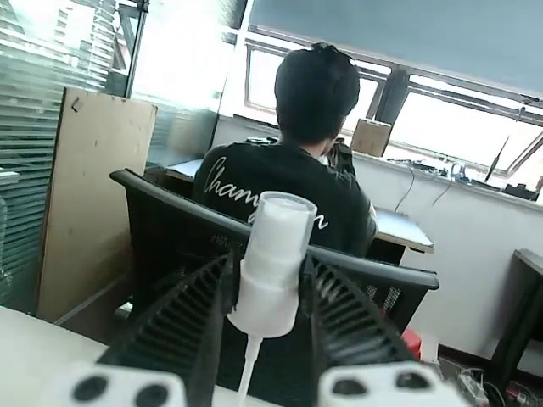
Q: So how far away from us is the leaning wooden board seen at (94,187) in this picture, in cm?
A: Close to 114.6 centimeters.
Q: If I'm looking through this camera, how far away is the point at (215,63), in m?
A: Maybe 1.705 meters.
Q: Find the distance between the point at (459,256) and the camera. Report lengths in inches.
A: Estimated at 76.4 inches.
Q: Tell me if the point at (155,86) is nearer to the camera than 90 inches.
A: yes
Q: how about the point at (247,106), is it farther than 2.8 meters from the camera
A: no
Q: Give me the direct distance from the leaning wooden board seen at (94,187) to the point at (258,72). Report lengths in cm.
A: They're about 125.2 centimeters apart.
